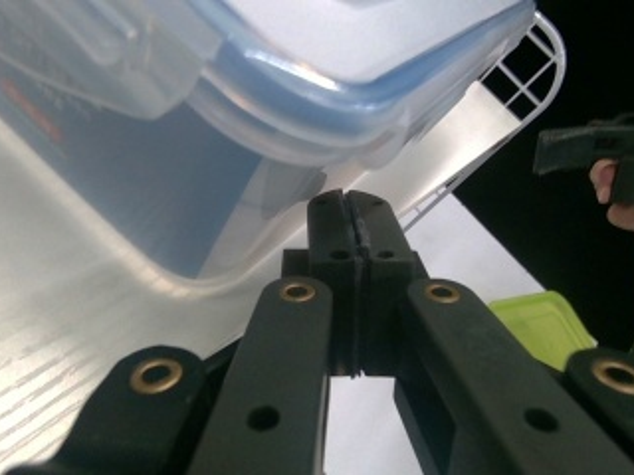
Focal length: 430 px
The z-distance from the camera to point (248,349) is 6 centimeters.
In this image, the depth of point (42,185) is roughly 31 centimeters.
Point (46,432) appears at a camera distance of 23 centimeters.
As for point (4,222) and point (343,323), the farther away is point (4,222).
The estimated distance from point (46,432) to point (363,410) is 22 centimeters.
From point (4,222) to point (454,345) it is 32 centimeters.
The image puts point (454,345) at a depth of 6 centimeters.
